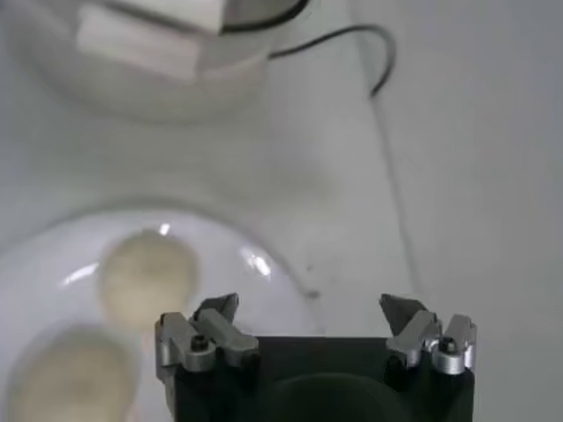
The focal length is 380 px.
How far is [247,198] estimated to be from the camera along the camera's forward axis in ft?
1.21

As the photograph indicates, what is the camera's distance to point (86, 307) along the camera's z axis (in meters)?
0.30

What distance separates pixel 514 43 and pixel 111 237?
0.51 m

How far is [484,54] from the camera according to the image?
468mm

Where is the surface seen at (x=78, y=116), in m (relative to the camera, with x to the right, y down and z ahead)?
(-0.183, -0.085, 0.343)

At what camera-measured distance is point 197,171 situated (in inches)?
14.29

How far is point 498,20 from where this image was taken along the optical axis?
1.469 ft

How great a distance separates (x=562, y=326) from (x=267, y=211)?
0.37 meters

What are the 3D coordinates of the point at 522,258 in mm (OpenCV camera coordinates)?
(283, 56, 429)

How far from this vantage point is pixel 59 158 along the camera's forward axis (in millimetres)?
329

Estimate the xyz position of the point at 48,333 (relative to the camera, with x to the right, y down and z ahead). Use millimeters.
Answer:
(-179, 94, 292)

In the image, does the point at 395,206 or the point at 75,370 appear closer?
the point at 75,370

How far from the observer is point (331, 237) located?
39.4cm

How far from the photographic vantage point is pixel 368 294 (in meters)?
0.39

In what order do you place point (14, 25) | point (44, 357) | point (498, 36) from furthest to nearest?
point (498, 36)
point (14, 25)
point (44, 357)

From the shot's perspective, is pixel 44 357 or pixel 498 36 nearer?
pixel 44 357

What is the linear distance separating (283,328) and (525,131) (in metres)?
0.39

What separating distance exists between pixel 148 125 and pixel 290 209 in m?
0.16

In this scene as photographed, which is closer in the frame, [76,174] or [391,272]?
[76,174]

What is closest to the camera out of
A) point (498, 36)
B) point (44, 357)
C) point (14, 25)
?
point (44, 357)

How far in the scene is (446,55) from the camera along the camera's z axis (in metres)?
0.50

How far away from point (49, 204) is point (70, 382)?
0.14 m

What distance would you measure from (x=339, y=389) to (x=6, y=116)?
350 millimetres
